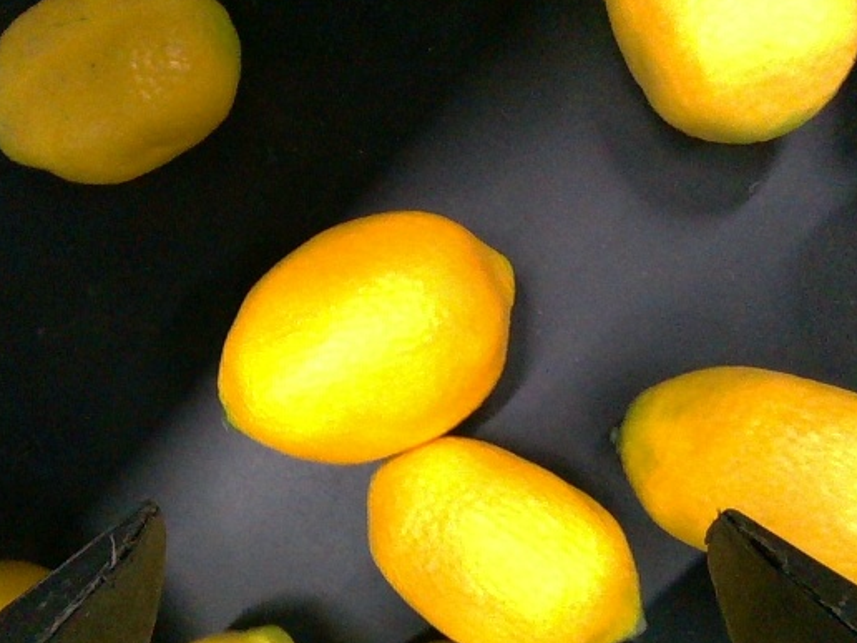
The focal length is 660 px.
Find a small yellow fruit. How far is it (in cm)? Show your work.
Location: (494, 547)
Endpoints: (369, 490), (638, 624)
Span in the image = √((638 − 369)² + (624 − 490)²) = 301 px
Real span ≈ 8.0 cm
Depth = focal length × real span / span in the image = 660 × 8.0 / 301 = 17.5 cm
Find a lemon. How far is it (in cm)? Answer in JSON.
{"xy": [113, 73], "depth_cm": 18.7}
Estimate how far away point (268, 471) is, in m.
0.223
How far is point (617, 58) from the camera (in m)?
0.205
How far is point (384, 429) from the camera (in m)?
0.170
